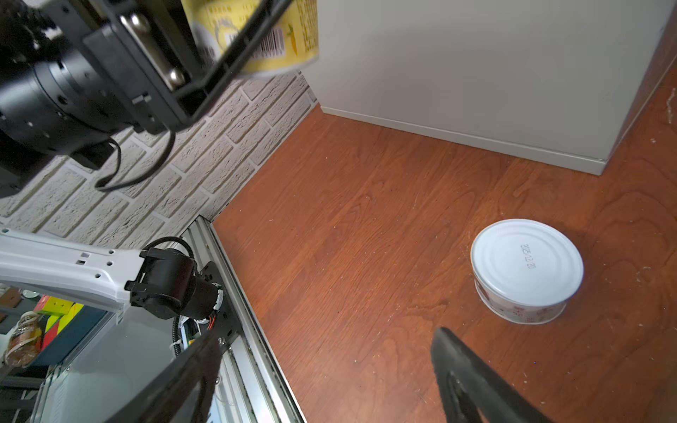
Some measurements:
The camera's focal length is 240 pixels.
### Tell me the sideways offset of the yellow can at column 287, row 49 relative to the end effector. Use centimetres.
1.8 cm to the left

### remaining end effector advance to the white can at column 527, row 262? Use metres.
0.099 m

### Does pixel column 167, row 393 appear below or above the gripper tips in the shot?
below

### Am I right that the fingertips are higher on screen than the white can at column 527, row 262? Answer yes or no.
no

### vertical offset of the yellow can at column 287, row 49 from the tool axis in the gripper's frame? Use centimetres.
10.1 cm up

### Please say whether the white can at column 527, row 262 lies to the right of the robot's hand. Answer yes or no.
yes

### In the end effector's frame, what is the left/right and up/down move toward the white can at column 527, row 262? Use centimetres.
17.8 cm to the right, then 4.5 cm down

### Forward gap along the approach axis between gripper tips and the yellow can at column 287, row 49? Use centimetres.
9.0 cm

